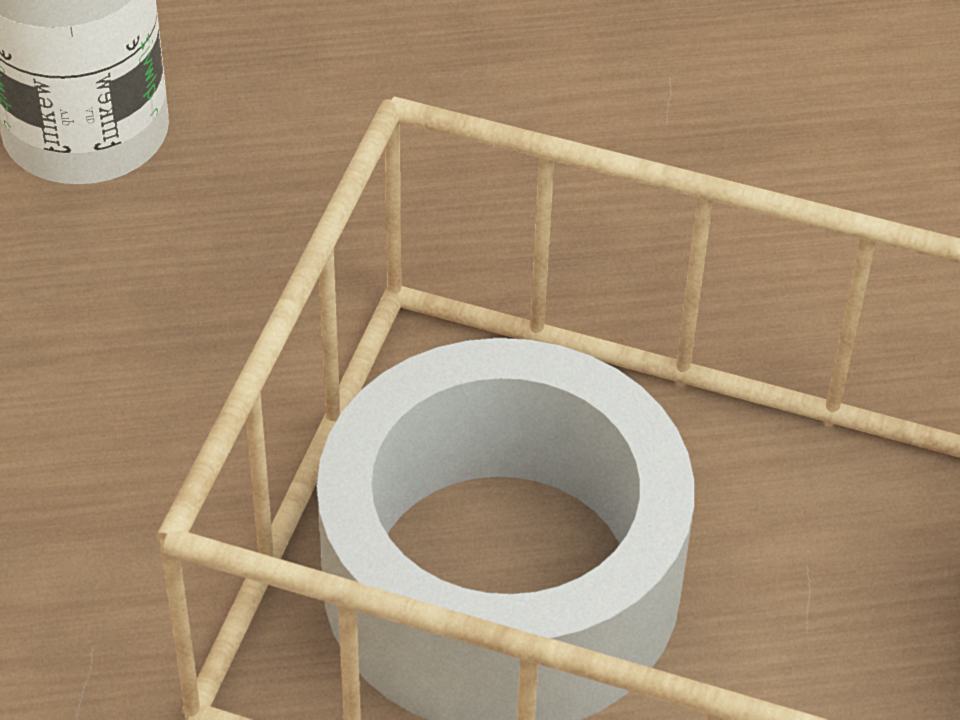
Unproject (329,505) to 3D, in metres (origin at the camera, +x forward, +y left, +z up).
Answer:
(0.673, 0.042, -0.041)

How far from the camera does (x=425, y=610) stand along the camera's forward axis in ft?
1.964

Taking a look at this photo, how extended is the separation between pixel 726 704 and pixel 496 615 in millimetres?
89

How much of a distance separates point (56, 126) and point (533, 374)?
0.648 feet

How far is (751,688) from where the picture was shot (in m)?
0.694

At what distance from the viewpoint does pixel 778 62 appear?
33.90 inches

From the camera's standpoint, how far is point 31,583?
0.713 meters

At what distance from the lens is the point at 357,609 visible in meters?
0.603

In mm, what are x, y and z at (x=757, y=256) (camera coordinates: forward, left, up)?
(801, -92, 34)

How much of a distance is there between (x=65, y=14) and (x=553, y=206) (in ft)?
0.573

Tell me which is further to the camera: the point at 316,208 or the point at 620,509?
the point at 316,208

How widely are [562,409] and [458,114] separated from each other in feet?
0.303

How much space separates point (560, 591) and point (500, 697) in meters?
0.036

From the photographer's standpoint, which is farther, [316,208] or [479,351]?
[316,208]

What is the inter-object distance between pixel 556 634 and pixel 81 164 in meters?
0.264

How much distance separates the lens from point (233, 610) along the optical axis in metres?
0.699

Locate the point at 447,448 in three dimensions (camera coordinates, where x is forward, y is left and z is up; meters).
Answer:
(0.723, 0.010, -0.027)

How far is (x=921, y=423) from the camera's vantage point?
29.81 inches

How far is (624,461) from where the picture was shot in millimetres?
697

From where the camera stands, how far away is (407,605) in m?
0.599
